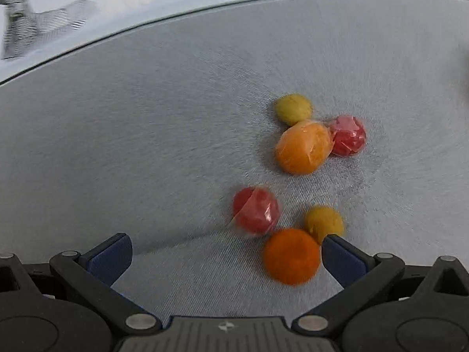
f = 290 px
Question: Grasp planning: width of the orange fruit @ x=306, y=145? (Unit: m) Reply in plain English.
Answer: It's about 0.041 meters across.

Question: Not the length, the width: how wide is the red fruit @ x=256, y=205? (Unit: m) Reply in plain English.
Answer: Best guess: 0.031 meters.

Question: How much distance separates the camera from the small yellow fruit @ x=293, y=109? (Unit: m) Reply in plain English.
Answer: Looks like 0.206 meters.

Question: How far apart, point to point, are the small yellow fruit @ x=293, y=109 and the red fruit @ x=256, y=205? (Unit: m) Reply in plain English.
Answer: It comes to 0.075 meters.

